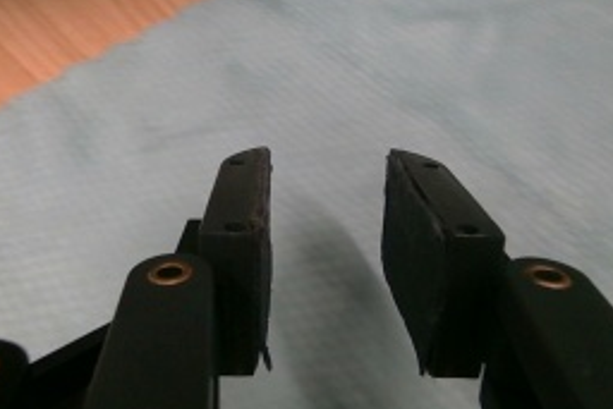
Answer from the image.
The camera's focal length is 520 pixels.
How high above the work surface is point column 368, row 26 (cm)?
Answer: 0 centimeters
